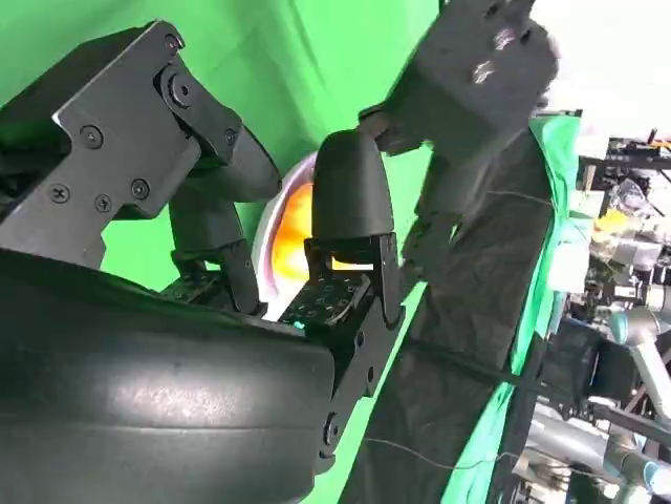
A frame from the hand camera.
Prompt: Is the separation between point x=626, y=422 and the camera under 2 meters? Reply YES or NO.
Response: YES.

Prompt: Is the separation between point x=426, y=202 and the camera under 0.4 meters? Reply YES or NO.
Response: YES.

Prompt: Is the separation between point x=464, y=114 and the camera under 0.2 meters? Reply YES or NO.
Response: YES.

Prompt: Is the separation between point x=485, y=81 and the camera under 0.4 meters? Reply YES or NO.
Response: YES.

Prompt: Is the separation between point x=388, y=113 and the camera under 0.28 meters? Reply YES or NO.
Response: YES.

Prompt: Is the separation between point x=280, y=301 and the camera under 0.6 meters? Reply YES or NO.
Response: YES.

